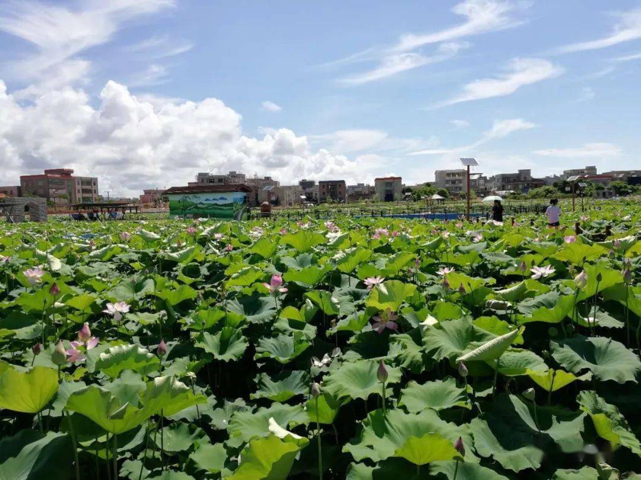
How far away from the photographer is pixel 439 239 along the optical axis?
3.65m

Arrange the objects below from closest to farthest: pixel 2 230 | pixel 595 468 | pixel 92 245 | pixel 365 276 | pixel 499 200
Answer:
pixel 595 468
pixel 365 276
pixel 92 245
pixel 2 230
pixel 499 200

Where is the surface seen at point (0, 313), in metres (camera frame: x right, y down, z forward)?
(-1.74, 0.40, 2.48)

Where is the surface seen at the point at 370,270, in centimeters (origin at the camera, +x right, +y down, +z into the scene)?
(30, 18, 272)

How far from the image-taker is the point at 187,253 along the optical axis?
3.50m

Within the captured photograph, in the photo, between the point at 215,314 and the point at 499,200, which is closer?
the point at 215,314

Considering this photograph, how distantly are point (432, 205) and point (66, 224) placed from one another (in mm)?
34455

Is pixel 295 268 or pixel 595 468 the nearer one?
pixel 595 468

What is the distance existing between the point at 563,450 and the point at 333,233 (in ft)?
10.4

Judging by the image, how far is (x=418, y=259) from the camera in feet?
9.39

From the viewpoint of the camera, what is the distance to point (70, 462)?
4.05ft

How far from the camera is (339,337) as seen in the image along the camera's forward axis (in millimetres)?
2197

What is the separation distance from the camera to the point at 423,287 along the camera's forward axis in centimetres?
260

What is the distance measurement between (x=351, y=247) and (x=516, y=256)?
1301mm

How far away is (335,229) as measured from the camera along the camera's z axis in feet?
17.2

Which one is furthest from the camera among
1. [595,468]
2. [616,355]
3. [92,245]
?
[92,245]

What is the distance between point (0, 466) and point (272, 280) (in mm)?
1239

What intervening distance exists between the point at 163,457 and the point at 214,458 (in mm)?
196

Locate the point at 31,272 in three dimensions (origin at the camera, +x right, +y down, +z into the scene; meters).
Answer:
(-1.59, 0.18, 2.51)

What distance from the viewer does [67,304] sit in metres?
2.23

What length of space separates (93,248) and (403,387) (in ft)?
13.1

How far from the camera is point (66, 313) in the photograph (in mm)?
2344
